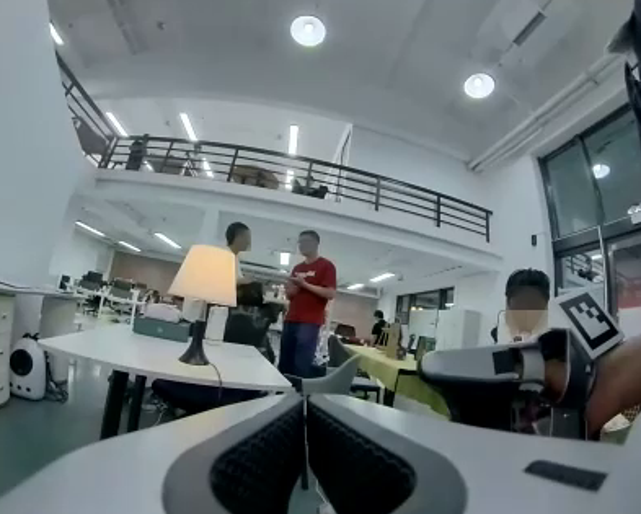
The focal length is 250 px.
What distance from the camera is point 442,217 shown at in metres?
4.428

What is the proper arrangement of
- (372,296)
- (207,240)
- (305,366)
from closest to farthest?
(305,366)
(207,240)
(372,296)

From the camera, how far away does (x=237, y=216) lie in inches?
148.97

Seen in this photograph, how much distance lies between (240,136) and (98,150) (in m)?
2.795

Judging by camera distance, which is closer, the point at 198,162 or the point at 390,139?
the point at 198,162

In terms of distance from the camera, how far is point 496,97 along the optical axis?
360.1 cm

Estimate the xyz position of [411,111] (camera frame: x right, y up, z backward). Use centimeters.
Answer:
(181.2, 286.8, -441.6)

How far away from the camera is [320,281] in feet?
7.422

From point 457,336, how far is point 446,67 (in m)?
4.865

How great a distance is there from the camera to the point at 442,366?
0.184m

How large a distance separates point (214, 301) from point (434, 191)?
15.798 feet

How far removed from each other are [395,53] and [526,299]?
441.3 centimetres

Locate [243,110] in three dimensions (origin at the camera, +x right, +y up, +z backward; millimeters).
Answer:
(-1498, 2993, -4482)

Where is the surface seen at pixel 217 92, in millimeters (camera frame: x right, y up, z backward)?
(-1955, 3285, -4163)

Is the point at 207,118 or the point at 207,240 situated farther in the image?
the point at 207,118

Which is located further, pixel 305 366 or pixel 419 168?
pixel 419 168

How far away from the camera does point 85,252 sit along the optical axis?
4697 millimetres

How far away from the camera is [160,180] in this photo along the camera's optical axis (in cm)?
349.4

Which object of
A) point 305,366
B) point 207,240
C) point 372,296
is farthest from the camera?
point 372,296

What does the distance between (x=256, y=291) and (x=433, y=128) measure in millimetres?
4949

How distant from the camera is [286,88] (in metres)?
4.202

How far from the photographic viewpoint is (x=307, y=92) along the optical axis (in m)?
4.252

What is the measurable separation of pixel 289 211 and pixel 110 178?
3.184 meters
